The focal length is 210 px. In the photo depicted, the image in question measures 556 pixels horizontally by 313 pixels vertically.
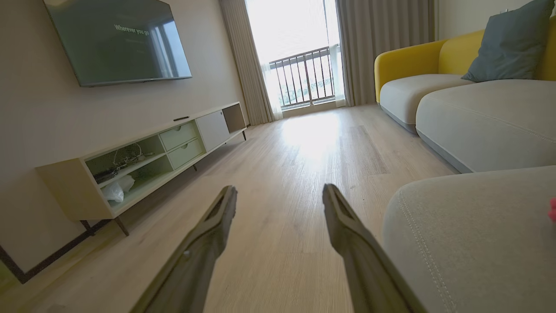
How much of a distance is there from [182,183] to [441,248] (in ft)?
6.037

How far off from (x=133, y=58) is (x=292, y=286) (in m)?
1.896

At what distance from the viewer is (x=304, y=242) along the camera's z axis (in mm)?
853

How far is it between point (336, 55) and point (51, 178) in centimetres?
342.8

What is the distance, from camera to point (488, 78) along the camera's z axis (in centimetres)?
119.9

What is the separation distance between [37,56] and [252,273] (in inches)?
63.85

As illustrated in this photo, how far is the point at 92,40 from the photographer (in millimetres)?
1357

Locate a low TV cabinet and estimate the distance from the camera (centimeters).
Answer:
(143,156), 143.1 centimeters

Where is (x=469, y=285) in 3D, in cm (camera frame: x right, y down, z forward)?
(22.7, 15.3, 24.4)

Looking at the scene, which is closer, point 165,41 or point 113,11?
point 113,11

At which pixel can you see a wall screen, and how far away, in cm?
(117, 41), 152.2 cm

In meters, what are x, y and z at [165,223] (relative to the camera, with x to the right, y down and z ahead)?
(-0.651, 0.395, 1.251)

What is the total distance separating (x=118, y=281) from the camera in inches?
35.08

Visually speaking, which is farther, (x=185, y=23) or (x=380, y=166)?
(x=185, y=23)

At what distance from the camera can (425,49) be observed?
214.7cm

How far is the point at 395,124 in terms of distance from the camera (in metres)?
1.897

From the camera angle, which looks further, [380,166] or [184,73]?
[184,73]

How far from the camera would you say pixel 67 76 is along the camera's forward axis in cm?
125.5

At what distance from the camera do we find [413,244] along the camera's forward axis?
1.164 feet
